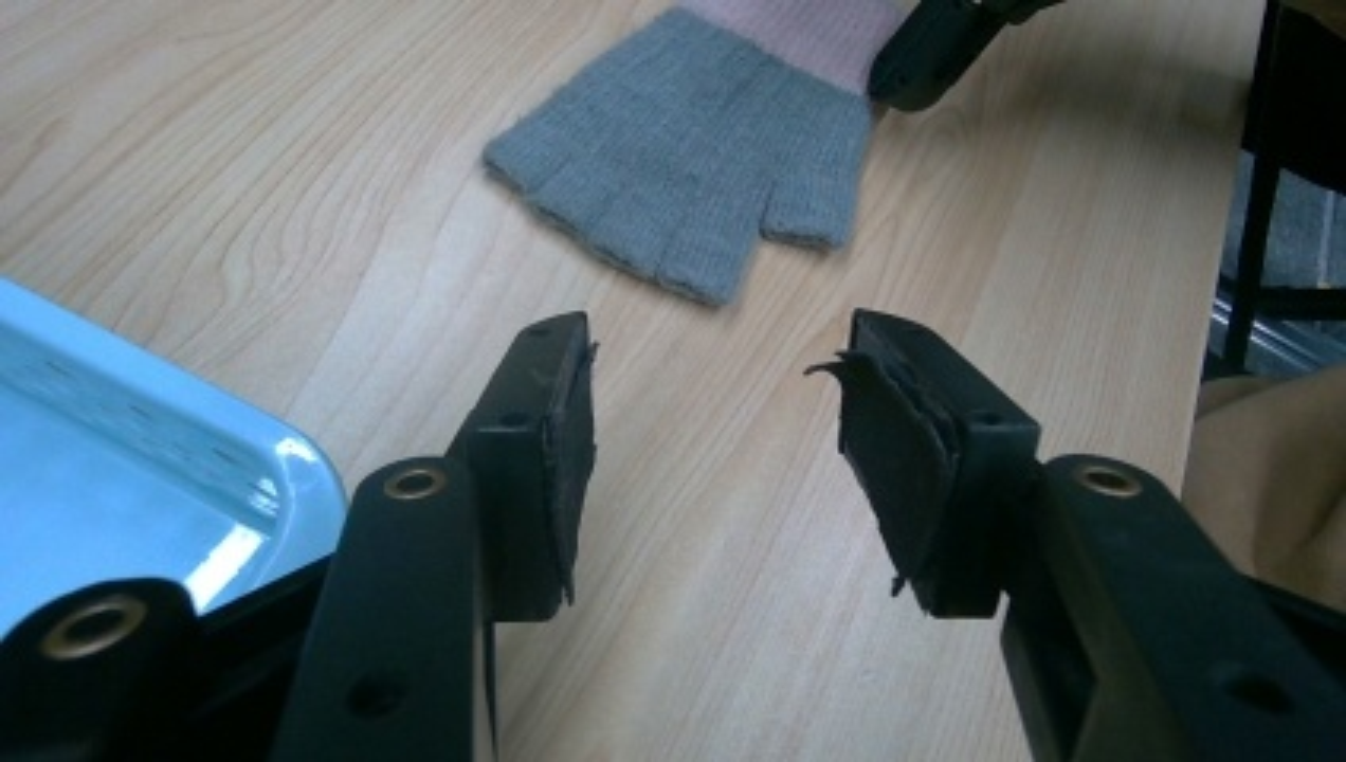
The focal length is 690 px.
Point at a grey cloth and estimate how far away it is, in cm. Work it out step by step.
Position in the image: (690, 150)
Opposite edges: (560, 93), (850, 237)
Size in pixels = sqrt((850 - 560)^2 + (237 - 93)^2) = 324 px
True size: about 11.0 cm
Distance from the camera = focal length * true size / size in pixels = 690 * 11.0 / 324 = 23.4 cm
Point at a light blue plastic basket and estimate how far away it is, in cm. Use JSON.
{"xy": [166, 484], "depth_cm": 16.4}
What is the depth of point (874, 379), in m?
0.098
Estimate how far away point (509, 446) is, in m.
0.079
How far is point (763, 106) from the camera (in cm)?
24.8
